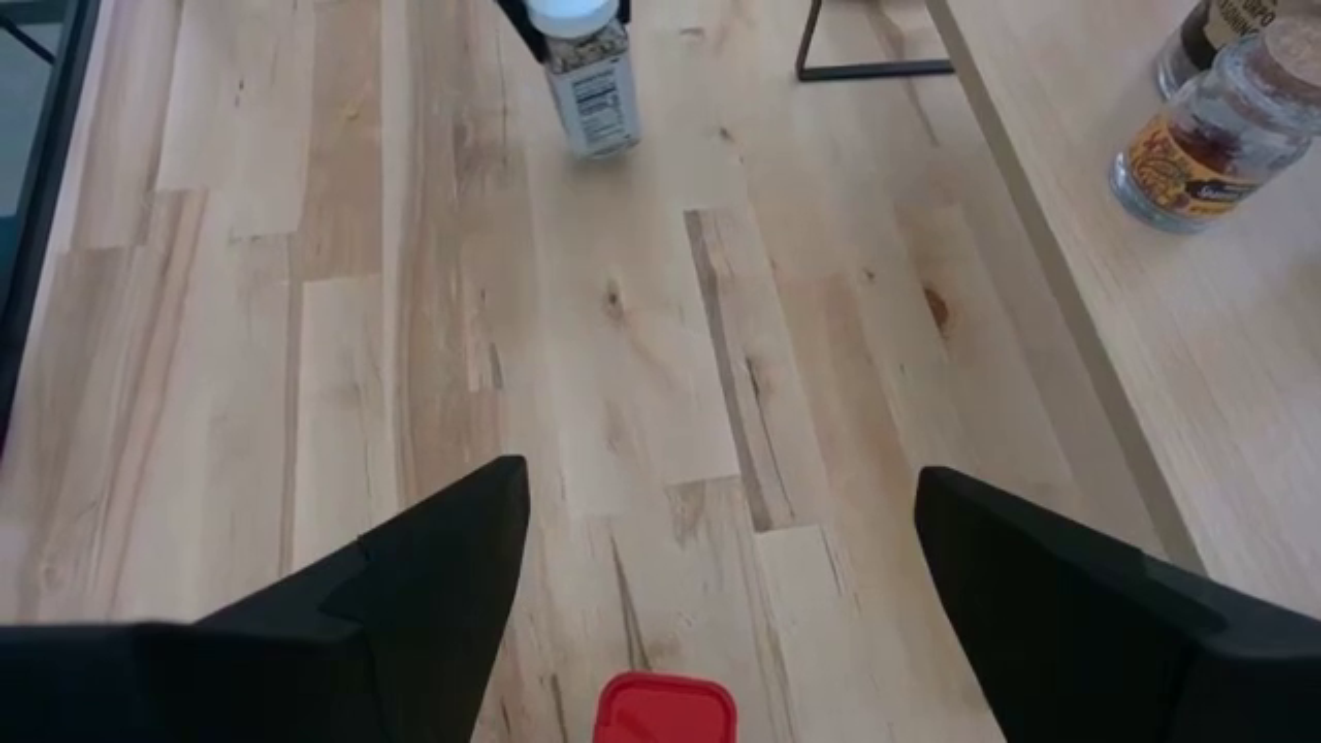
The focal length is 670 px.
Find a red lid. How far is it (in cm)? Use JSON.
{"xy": [657, 708], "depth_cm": 22.6}
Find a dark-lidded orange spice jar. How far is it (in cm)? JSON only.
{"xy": [1235, 126], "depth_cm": 20.2}
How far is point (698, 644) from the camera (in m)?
0.31
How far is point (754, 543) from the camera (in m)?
0.33
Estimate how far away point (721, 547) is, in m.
0.33
